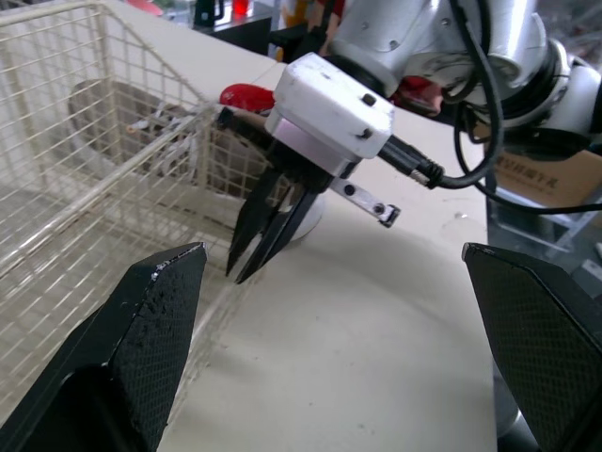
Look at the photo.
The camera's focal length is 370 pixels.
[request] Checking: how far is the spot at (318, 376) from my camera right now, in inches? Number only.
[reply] 10
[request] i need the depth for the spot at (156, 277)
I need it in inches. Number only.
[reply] 3
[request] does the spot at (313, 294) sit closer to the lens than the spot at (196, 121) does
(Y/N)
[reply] N
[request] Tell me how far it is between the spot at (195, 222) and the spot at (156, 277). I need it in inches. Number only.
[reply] 10
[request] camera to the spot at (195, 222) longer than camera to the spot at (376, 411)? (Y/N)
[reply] Y
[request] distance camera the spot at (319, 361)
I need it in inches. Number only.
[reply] 11
